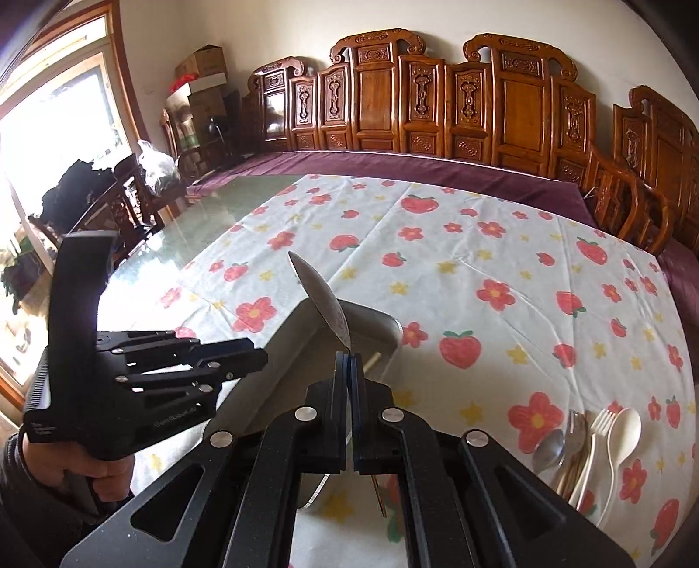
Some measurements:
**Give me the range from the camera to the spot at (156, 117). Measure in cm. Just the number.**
130.2

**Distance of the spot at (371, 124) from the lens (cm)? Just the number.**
115.4

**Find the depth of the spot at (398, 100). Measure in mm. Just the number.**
1011

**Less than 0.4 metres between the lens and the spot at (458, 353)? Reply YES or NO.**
YES

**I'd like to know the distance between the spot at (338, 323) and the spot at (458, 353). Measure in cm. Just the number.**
19.2

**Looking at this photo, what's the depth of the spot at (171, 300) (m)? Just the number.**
0.428

